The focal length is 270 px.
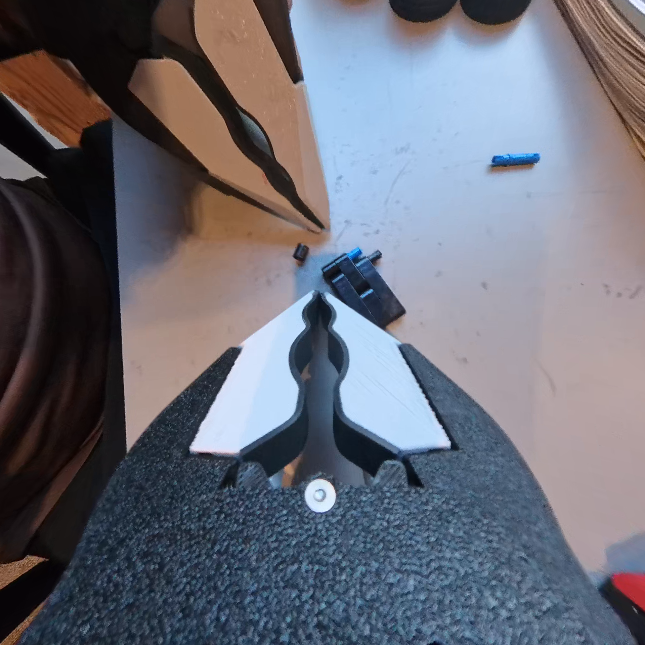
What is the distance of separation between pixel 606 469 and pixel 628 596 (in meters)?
0.048

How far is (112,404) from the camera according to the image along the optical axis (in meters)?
0.242

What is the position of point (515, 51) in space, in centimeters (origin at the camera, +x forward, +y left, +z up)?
(16.3, -11.6, 16.3)

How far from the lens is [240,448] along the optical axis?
64 millimetres

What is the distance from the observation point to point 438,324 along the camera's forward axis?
14.7 cm

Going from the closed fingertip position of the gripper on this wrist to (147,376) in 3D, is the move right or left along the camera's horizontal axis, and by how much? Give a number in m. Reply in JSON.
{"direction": "left", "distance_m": 0.102}

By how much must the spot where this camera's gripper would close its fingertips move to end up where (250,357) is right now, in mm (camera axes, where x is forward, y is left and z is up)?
(-62, 24, -26)

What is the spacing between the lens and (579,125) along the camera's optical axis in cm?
15.3

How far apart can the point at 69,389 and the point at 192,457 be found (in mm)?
236

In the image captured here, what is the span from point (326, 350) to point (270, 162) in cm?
10.3

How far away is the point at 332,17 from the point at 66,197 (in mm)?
311

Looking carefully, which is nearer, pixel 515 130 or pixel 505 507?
pixel 505 507

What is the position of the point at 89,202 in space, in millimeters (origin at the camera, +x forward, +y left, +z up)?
(282, 243, 125)

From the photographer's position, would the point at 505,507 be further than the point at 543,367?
No

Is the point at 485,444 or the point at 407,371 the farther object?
the point at 407,371

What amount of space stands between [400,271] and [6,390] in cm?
27.0

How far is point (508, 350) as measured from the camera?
0.464 feet

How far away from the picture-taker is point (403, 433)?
2.66 inches

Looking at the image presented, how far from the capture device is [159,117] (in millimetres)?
119

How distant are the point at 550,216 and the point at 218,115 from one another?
17.6 centimetres

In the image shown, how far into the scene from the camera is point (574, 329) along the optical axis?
140mm

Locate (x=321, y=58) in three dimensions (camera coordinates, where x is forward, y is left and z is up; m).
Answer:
(0.176, 0.001, 0.172)

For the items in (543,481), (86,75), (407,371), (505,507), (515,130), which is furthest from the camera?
(515,130)

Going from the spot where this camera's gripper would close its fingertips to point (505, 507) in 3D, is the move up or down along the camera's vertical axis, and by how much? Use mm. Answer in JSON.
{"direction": "down", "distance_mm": 51}

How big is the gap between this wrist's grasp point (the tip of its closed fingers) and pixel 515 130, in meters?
0.148

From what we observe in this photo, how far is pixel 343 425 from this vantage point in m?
0.072

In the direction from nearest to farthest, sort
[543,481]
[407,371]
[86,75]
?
1. [407,371]
2. [86,75]
3. [543,481]
